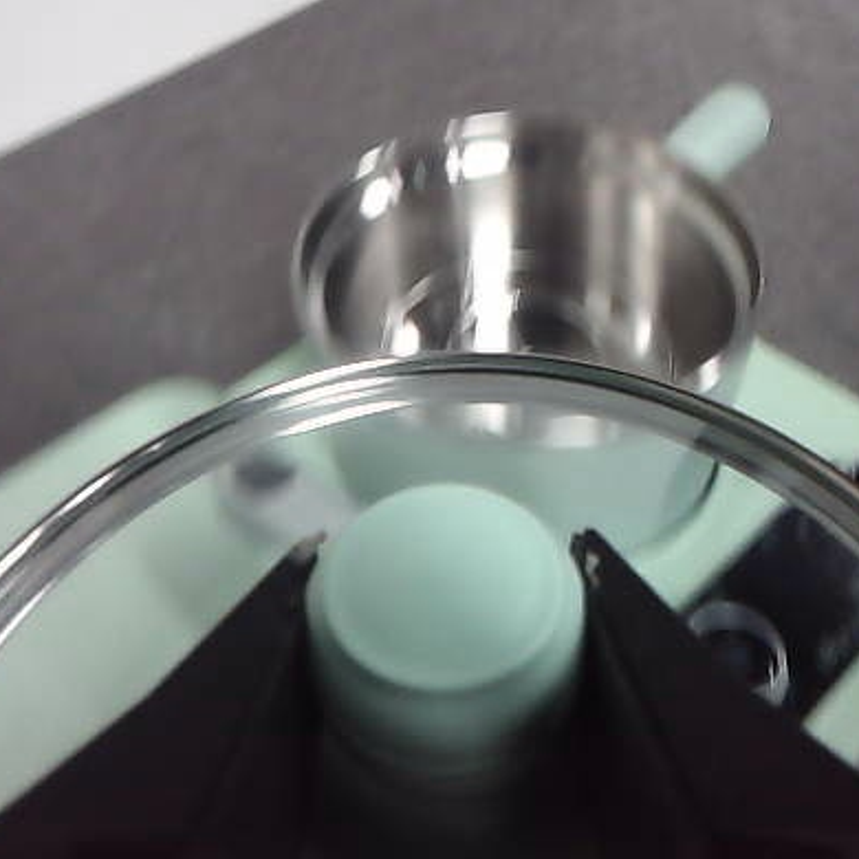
**In the picture, is moving to the lid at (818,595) from the centre a move towards or away from the right edge?**
towards

**If a tool must reach the lid from the side not facing the mint-green knob, is that left or right, from the camera's view?**
right

**With depth measured from the camera, does `depth(the mint-green knob) > depth(the lid)` hold?**
no

